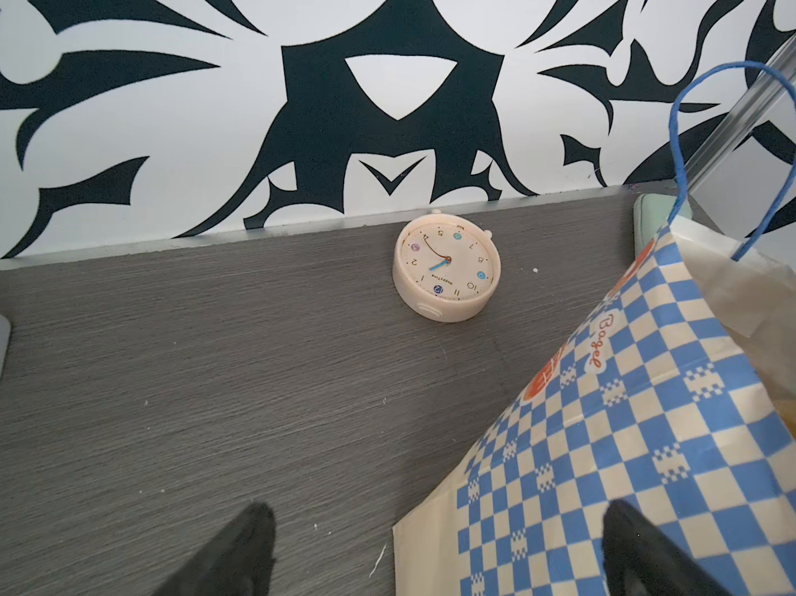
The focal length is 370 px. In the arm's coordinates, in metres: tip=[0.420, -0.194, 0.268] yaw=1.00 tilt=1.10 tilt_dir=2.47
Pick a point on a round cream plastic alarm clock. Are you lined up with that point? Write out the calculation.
Round cream plastic alarm clock: pixel (445, 264)
Where the gripper would land if it went straight down: (367, 576)
Gap right in the image ≈ 0.059 m
Gap up in the image ≈ 0.279 m
Image right, in the arm's axes = (cos(yaw), sin(yaw)) = (cos(1.00), sin(1.00)) = (0.540, 0.841)
Image up, in the arm's axes = (-sin(yaw), cos(yaw)) = (-0.841, 0.540)
Move = gap right × image right + gap up × image up = 0.059 × (0.540, 0.841) + 0.279 × (-0.841, 0.540) = (-0.203, 0.200) m
Goal = tip + move = (0.420, -0.194) + (-0.203, 0.200) = (0.217, 0.006) m
Length of the move = √((-0.203)² + 0.200²) = 0.285 m
Lined up (within 0.02 m)? 0.285 ≥ 0.02, so no
